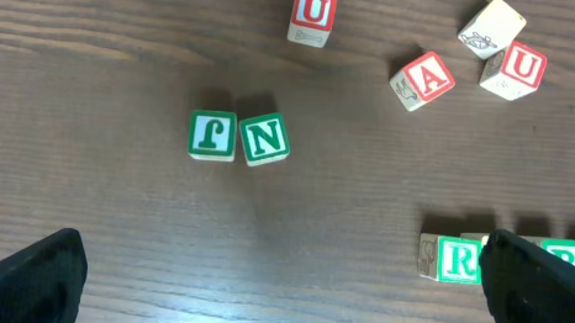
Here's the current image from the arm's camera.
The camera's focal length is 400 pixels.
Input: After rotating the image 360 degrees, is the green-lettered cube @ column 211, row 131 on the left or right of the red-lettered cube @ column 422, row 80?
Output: left
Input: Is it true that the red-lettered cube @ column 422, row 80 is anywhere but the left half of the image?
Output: yes
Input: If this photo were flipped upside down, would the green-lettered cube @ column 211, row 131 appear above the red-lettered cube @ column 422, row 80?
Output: yes
